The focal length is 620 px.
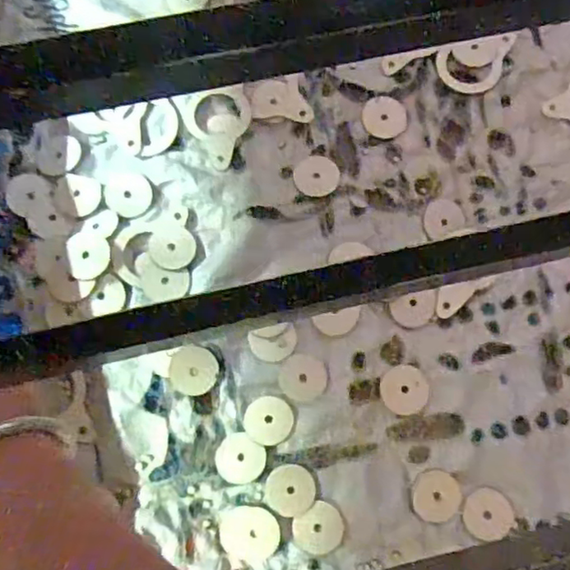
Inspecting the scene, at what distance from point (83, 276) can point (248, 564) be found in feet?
0.706

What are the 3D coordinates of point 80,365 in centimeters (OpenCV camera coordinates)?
(-13.3, 5.3, 40.2)

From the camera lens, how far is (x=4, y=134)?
0.439 m

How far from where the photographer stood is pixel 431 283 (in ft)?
1.382

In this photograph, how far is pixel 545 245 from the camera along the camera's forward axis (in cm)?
42.4

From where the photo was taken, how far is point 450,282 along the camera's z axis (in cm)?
42.1

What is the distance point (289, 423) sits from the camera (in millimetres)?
403

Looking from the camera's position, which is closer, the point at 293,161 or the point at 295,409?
the point at 295,409

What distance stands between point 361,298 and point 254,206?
9.8 centimetres

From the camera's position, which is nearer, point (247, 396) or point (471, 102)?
point (247, 396)

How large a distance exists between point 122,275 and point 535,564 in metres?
0.321

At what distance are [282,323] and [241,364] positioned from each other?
3.9 cm

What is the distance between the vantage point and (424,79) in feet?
1.488

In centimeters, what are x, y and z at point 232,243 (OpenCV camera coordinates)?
(-3.6, -2.9, 42.5)

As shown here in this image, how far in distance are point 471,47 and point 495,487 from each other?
309 mm

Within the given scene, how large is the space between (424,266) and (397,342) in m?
0.057

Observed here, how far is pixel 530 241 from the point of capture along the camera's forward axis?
16.74 inches

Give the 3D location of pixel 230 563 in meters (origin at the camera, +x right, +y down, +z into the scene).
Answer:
(-0.034, 0.175, 0.387)

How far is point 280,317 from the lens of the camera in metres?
0.417

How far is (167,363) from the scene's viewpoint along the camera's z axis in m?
0.406
